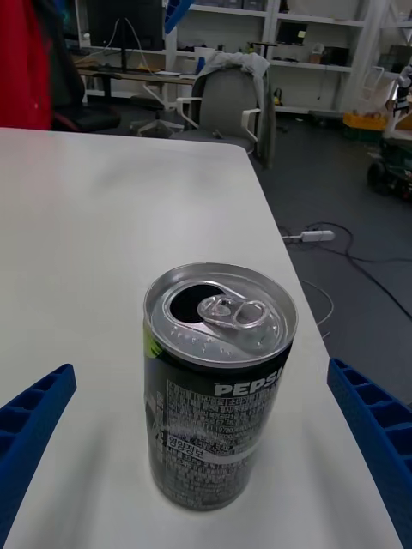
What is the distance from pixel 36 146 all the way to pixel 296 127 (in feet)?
16.432

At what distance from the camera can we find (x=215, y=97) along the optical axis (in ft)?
7.634

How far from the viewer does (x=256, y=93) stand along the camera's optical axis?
7.228 ft

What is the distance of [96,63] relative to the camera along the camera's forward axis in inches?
109.80

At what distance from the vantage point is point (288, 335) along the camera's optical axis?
0.107 metres

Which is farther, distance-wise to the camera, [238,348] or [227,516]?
[227,516]

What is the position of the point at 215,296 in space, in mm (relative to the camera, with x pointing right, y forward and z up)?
(4, 124, -7)

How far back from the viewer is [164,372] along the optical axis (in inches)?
4.22

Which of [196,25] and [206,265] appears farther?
[196,25]

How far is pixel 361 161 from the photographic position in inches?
143.50

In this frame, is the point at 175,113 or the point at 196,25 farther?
the point at 196,25

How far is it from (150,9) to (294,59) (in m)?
3.250

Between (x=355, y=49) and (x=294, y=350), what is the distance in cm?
614.7

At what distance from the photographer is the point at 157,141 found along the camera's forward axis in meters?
0.701

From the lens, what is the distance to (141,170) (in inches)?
21.49

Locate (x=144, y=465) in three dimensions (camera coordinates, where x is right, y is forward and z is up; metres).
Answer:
(-0.030, 0.169, -0.095)

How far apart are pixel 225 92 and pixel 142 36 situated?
1149 mm
